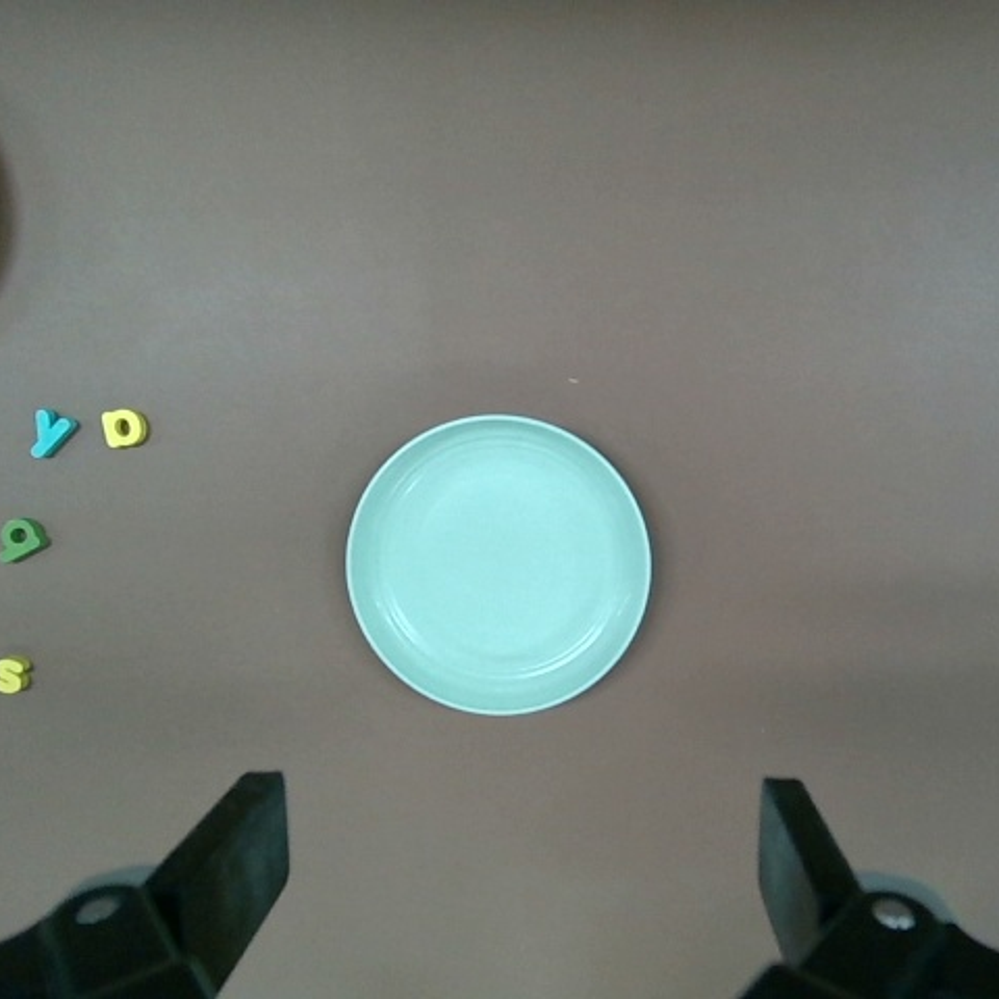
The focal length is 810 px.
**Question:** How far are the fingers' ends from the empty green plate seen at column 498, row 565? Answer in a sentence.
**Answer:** The separation between the fingertips and the empty green plate seen at column 498, row 565 measures 382mm.

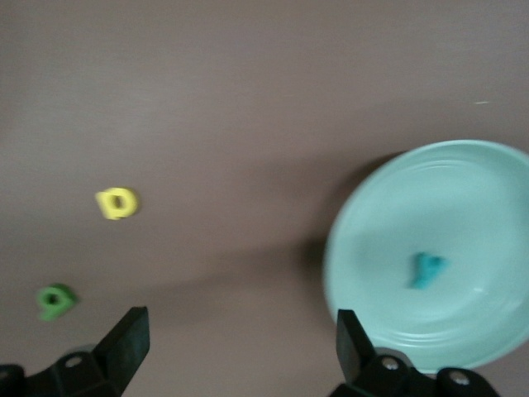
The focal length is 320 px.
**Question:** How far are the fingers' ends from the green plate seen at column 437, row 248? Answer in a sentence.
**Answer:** The separation between the fingertips and the green plate seen at column 437, row 248 measures 192mm.

